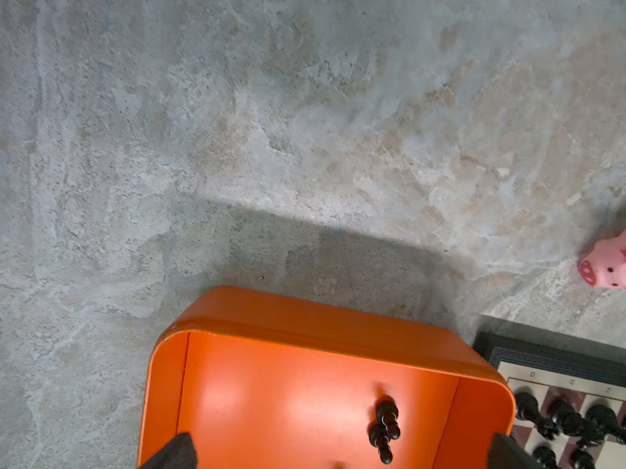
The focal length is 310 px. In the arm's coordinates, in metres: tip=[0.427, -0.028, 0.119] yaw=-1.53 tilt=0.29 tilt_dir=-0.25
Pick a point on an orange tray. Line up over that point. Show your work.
Orange tray: at (325, 316)
Going straight down, the gripper lands at: (323, 320)
Error right in the image: about 0.000 m
Error up in the image: about 0.010 m
Image right, in the arm's axes = (cos(yaw), sin(yaw)) = (cos(-1.53), sin(-1.53)) = (0.041, -0.999)
Image up, in the arm's axes = (-sin(yaw), cos(yaw)) = (0.999, 0.041)
Move = error right * image right + error up * image up = 0.000 * (0.041, -0.999) + 0.010 * (0.999, 0.041) = (0.010, 0.000) m
New position = tip + move = (0.427, -0.028) + (0.010, 0.000) = (0.437, -0.028) m
Length of the move = sqrt(0.010^2 + 0.000^2) = 0.010 m
Already lined up (within 0.02 m)? 0.010 < 0.02, so yes
